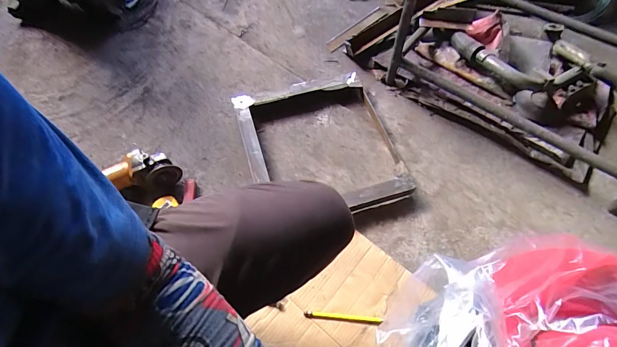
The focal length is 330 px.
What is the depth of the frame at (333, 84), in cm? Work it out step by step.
Endpoints: (248, 167), (386, 130)
Real size ≈ 36.4 cm
Size in the image = √((386 − 248)² + (167 − 130)²) = 143 px
Depth = focal length × real size / size in the image = 330 × 36.4 / 143 = 84.0 cm
